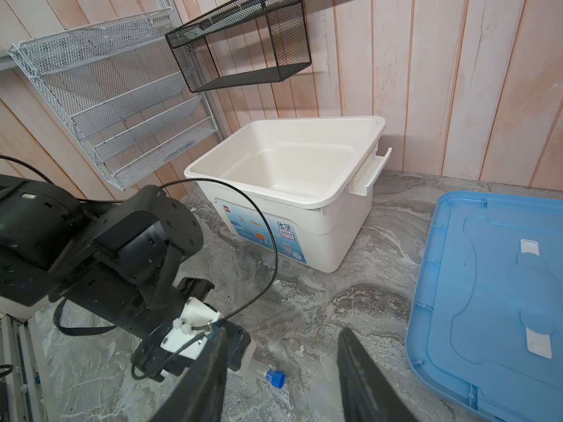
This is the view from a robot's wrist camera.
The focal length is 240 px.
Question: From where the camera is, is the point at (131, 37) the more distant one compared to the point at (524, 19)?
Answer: Yes.

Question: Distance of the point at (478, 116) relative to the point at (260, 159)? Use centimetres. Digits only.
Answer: 44.8

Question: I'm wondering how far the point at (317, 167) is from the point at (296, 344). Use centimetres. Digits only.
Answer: 33.7

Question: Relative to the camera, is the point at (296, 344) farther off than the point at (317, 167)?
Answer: No.

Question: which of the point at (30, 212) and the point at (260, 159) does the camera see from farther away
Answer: point at (260, 159)

